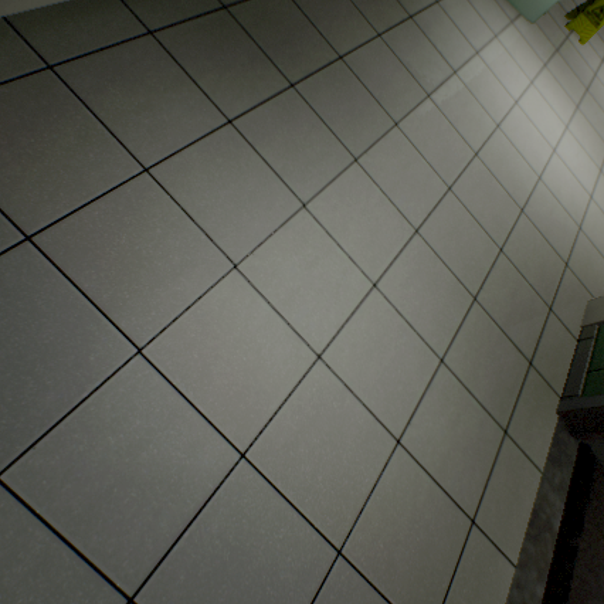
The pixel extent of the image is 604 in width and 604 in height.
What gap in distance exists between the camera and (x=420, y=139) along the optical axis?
274 centimetres

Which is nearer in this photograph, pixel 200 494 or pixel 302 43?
pixel 200 494

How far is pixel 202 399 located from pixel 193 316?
29cm

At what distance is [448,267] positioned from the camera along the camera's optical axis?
2479mm

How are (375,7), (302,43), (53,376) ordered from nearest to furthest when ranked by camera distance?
(53,376)
(302,43)
(375,7)

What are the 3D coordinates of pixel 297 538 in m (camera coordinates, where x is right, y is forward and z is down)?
(-0.02, 1.58, 0.81)

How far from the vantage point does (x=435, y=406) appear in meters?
2.10

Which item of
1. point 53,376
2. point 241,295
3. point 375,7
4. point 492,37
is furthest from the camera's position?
point 492,37

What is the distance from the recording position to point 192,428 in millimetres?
1519

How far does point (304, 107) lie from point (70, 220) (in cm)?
133

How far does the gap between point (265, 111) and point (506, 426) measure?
77.4 inches

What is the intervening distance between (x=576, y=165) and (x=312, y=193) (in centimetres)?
287

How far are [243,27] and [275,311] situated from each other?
151 cm

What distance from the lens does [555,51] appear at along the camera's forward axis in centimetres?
442

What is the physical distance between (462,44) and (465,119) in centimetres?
82

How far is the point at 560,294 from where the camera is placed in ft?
9.77

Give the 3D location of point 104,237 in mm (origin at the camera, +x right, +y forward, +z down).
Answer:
(-686, 1574, -225)

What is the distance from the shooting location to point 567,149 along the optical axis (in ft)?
12.5

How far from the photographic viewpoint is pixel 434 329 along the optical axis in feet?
7.42

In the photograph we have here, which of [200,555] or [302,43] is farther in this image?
[302,43]

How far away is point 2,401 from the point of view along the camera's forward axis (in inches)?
50.5

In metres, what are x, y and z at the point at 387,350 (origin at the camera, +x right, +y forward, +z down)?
(0.39, 2.06, 0.22)

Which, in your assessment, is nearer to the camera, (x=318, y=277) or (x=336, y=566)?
(x=336, y=566)
